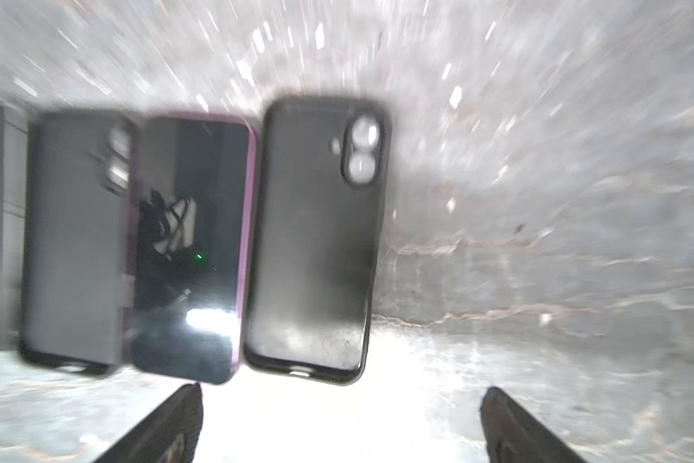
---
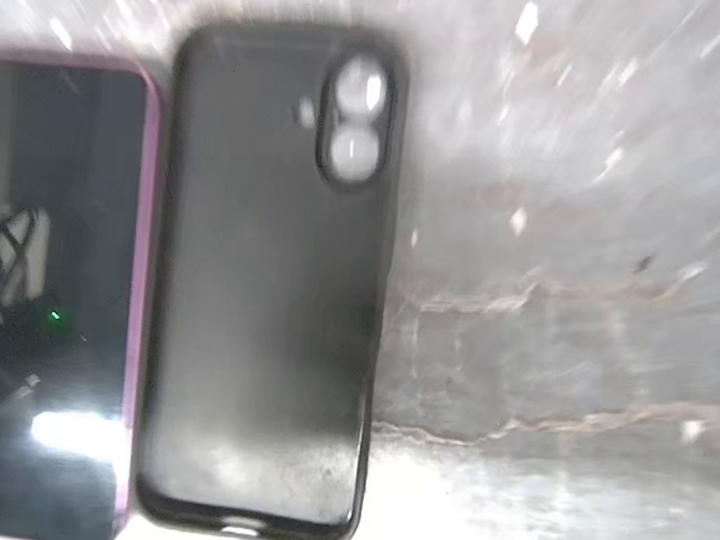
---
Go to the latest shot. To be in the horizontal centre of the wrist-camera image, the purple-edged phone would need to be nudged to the right.
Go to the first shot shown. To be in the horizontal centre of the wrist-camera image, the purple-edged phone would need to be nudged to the right.
